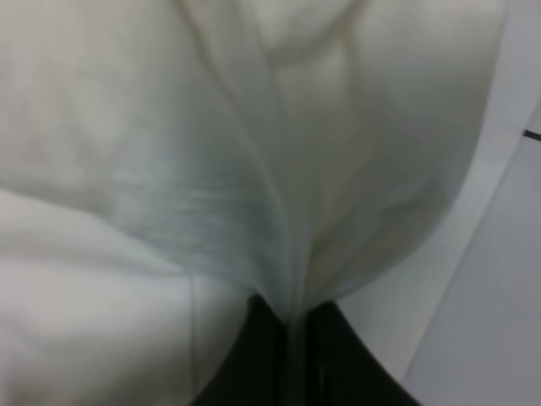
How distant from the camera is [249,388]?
0.086 metres

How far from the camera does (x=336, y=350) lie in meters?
0.101

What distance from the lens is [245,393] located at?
3.36 inches

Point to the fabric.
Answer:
(211,152)
